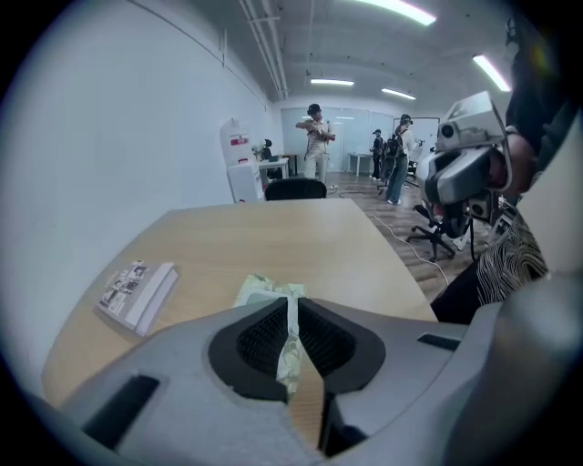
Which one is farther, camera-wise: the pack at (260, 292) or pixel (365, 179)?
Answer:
pixel (365, 179)
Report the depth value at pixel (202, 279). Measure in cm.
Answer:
28
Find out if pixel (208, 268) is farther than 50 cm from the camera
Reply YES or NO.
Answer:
NO
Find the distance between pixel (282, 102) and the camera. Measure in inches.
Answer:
148
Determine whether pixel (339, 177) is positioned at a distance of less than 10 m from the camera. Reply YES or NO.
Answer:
YES
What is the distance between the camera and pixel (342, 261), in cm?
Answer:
30
